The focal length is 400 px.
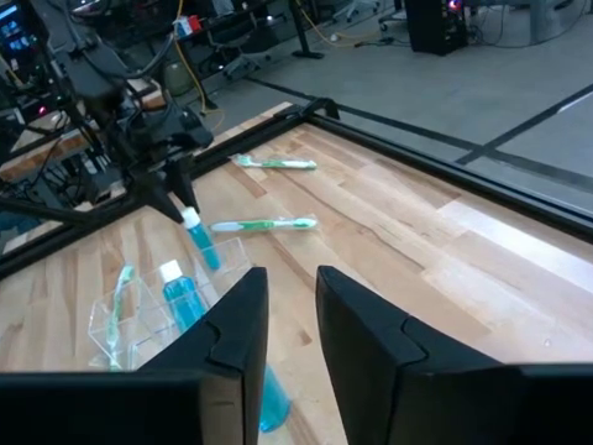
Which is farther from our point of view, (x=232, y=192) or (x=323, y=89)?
(x=323, y=89)

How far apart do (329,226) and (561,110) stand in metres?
2.183

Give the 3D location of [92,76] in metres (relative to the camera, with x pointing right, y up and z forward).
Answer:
(-0.226, 0.162, 0.423)

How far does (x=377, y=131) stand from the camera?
104.50 inches

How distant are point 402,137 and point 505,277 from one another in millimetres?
2211

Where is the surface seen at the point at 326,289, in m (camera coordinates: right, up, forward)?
(0.007, -0.016, 0.095)

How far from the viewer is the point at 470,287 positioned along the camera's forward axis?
404mm

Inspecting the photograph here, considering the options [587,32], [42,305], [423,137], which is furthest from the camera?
[587,32]

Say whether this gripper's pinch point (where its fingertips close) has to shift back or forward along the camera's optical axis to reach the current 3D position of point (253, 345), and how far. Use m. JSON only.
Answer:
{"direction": "back", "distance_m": 0.041}

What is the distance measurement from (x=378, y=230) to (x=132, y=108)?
335 mm

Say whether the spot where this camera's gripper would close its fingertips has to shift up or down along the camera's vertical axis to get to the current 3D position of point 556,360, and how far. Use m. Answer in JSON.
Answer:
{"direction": "down", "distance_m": 0.088}

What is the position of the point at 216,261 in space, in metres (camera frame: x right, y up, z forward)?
(-0.110, -0.053, 0.543)

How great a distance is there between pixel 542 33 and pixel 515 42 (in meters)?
0.167

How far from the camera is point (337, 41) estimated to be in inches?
187.65

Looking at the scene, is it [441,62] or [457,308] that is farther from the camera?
[441,62]

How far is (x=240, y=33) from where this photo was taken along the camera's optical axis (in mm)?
4605

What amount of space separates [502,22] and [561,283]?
3.471 m

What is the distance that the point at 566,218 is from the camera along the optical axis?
42.5cm

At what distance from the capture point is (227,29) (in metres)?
4.510

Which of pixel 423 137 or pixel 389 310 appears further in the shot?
pixel 423 137

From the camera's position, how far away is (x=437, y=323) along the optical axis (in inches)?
15.06

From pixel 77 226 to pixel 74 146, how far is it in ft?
3.263

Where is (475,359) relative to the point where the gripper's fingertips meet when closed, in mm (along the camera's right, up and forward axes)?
(26, -3, -46)

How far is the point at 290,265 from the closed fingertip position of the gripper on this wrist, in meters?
0.404

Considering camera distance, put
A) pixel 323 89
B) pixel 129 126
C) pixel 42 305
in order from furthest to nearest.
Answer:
pixel 323 89 > pixel 42 305 > pixel 129 126

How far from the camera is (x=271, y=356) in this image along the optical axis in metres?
0.406

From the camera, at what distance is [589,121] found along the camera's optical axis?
2039mm
